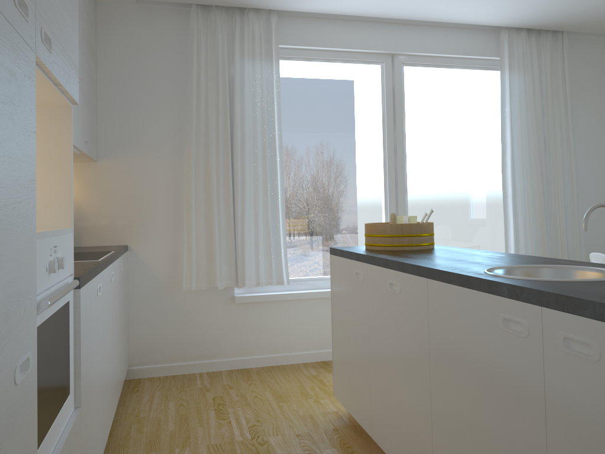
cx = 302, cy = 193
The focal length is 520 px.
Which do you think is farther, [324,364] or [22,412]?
[324,364]

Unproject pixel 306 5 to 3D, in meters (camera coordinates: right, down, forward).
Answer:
(0.03, -1.41, 3.92)

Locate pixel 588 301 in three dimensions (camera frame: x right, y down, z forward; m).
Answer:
(0.63, 0.24, 1.15)

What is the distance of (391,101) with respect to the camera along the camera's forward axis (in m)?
4.36

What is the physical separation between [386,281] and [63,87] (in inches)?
57.0

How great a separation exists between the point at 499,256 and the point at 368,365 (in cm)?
79

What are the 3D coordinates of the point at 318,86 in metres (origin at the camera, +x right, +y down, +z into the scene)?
(0.13, -0.88, 4.24)

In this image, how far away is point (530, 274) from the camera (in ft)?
5.98

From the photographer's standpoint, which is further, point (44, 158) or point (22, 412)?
point (44, 158)

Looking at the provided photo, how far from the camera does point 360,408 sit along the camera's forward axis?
2.58 m

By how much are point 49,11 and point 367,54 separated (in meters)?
3.24

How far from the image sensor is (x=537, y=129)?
14.9 ft

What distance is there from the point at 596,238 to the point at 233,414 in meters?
3.61

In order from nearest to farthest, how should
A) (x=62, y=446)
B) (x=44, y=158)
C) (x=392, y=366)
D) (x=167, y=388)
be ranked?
(x=62, y=446) < (x=44, y=158) < (x=392, y=366) < (x=167, y=388)

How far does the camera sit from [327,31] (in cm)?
418

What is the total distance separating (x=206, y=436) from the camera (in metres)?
2.73

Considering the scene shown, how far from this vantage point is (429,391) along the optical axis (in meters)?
1.88

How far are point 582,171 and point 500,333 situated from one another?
152 inches

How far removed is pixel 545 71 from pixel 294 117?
7.48ft

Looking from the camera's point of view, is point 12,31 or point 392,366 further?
point 392,366

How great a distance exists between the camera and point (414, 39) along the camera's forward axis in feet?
14.3

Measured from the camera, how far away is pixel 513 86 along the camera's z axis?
4531 mm

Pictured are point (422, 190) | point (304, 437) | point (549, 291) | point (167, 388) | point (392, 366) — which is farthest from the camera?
point (422, 190)
